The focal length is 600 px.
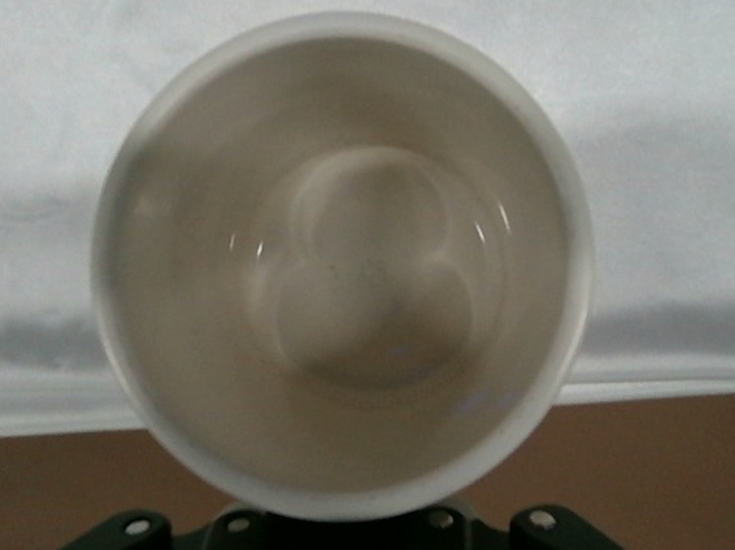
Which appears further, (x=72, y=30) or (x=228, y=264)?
(x=72, y=30)

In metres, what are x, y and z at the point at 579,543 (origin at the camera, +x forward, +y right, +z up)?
(0.101, 0.036, -0.045)

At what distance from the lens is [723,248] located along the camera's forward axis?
0.878 feet

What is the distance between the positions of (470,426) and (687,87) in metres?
0.207

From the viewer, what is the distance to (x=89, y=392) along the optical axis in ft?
1.065

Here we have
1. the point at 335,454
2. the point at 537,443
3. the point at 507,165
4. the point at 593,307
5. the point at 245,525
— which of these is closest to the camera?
the point at 245,525

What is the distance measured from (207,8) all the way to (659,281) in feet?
0.809

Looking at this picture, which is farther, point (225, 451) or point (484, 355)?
point (484, 355)

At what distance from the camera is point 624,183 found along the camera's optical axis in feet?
0.882

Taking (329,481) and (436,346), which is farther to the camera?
(436,346)

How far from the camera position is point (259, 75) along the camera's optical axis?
13.2cm

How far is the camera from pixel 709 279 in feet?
0.887

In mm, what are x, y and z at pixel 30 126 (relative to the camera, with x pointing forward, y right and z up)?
(302, -168, 74)

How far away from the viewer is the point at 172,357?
14.0 centimetres

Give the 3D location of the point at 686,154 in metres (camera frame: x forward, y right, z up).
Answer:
(0.263, 0.145, 0.055)

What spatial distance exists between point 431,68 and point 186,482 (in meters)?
0.272

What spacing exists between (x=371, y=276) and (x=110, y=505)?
0.247 m

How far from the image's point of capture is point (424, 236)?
185 mm

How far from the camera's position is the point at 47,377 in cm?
32.7

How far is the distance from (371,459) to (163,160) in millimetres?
82

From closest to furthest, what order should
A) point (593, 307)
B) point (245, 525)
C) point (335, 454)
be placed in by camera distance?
point (245, 525) → point (335, 454) → point (593, 307)

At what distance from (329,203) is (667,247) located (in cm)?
17.3

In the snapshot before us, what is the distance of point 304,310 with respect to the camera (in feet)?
0.617
